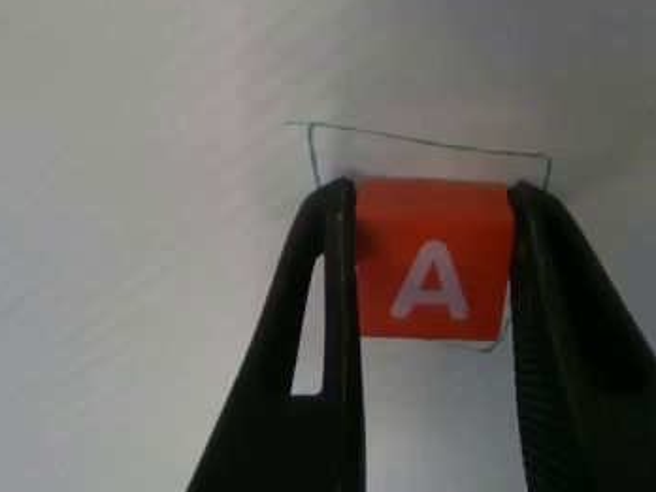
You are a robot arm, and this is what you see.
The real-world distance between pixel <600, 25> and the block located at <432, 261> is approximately 5.2 cm.
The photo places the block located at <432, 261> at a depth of 11.5 cm.
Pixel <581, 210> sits 11.9 cm from the camera.
